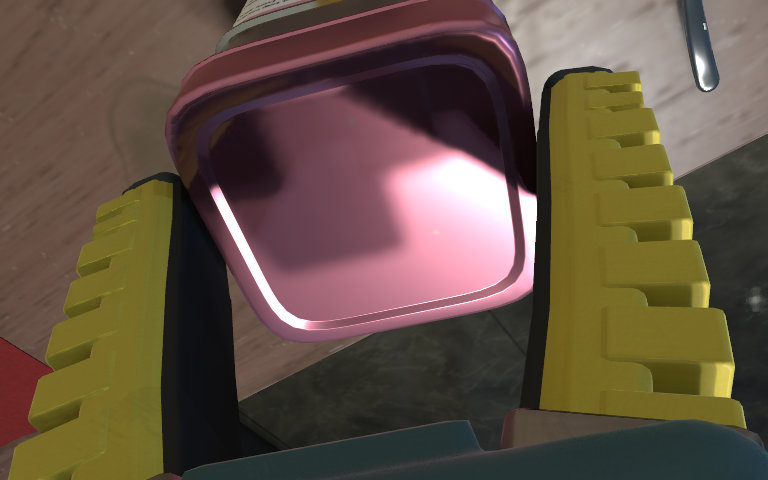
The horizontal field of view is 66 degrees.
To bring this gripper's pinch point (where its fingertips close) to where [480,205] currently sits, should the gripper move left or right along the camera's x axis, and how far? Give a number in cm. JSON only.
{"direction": "right", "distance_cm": 2.5}

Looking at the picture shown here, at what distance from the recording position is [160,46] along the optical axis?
0.807ft

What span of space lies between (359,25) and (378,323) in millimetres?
75

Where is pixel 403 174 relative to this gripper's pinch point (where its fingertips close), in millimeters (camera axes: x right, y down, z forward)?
(8, -1, -11)

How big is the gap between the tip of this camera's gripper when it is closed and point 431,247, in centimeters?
2.1

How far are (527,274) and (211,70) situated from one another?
0.285ft

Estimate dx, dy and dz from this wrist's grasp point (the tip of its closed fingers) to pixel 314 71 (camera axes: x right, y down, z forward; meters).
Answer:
(-0.010, -0.019, -0.026)

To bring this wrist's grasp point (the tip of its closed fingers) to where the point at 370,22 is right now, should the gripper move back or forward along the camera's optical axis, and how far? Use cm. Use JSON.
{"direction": "back", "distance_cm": 2.1}

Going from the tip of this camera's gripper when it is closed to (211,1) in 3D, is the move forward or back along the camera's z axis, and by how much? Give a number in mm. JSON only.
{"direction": "forward", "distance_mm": 96}

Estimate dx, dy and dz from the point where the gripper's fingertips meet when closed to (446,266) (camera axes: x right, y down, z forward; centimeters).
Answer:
(1.9, 2.0, 0.5)

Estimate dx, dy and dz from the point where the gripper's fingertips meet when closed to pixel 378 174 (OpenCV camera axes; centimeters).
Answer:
(0.2, -0.1, -1.1)

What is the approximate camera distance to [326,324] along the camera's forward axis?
156mm

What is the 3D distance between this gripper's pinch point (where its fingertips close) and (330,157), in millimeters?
17

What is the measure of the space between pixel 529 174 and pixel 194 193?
73mm

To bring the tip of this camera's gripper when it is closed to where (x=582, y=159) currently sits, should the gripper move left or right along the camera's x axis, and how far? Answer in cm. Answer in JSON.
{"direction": "right", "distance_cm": 3.7}

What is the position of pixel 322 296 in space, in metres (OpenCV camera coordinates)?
(-0.016, 0.014, 0.150)

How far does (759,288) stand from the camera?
59.11 inches

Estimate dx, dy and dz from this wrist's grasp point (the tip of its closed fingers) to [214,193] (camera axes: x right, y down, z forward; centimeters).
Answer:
(-3.4, 0.3, -1.0)

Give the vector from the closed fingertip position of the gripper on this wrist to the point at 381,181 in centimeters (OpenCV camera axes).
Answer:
(0.3, 0.1, -1.0)

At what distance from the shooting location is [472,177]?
0.130m
